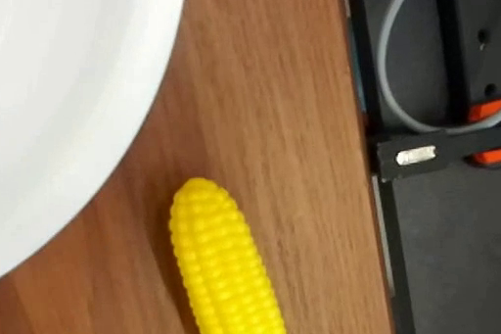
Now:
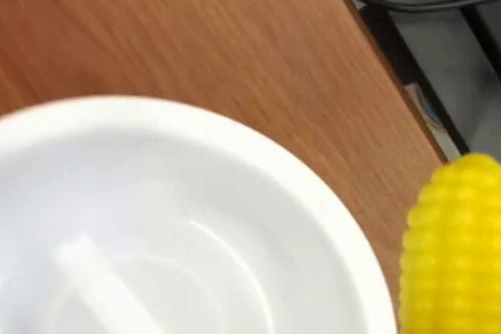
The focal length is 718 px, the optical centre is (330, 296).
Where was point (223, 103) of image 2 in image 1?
out of view
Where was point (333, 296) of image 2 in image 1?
out of view
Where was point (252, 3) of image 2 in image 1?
out of view
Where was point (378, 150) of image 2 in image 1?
out of view
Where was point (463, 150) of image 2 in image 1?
out of view
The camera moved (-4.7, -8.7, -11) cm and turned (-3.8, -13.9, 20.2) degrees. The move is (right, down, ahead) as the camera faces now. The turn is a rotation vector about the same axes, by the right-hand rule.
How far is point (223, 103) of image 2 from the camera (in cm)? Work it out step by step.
Same point in image 1: out of view, so can't triangulate
Depth ≈ 32.9 cm
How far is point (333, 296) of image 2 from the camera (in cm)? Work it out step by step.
Same point in image 1: out of view, so can't triangulate
Depth ≈ 29.9 cm
